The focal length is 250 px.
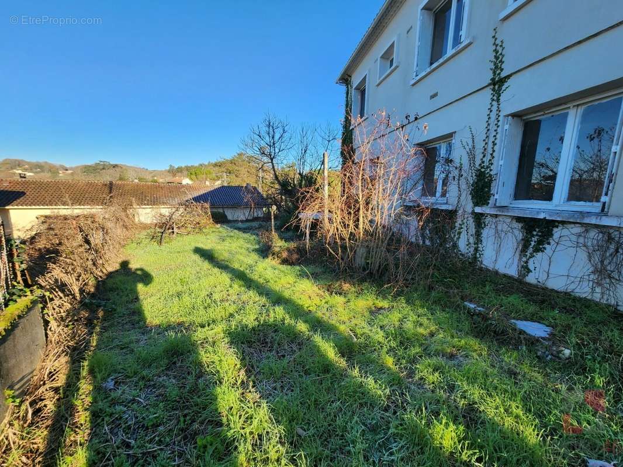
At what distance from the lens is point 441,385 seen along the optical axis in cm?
211

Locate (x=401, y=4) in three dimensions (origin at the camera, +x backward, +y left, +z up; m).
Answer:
(-6.85, -2.46, 6.24)

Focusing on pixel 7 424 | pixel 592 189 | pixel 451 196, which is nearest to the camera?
pixel 7 424

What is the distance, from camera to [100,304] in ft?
13.3

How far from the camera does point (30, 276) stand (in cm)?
267

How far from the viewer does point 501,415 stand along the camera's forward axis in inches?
70.5

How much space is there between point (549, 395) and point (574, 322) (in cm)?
123

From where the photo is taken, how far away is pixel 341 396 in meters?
2.03

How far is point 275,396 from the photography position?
2.08 metres

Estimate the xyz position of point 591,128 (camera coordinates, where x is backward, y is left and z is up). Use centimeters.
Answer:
(-313, -349, 132)

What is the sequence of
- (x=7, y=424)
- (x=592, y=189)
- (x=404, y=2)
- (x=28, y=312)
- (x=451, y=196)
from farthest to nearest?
(x=404, y=2) > (x=451, y=196) > (x=592, y=189) > (x=28, y=312) > (x=7, y=424)

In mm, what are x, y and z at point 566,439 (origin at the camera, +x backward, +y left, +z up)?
(-1612, -1635, -1328)

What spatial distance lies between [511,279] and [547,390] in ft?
7.62

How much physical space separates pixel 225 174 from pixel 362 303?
42.2 meters

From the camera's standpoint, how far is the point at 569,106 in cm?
329

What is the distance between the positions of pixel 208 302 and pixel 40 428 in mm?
2135

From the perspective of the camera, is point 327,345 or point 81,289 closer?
point 327,345

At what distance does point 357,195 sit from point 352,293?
178cm

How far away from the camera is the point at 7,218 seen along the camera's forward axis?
2150 cm

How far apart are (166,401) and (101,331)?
1931mm

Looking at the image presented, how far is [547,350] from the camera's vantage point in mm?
2375

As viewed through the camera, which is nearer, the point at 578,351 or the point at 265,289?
the point at 578,351

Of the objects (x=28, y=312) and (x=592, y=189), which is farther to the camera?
(x=592, y=189)
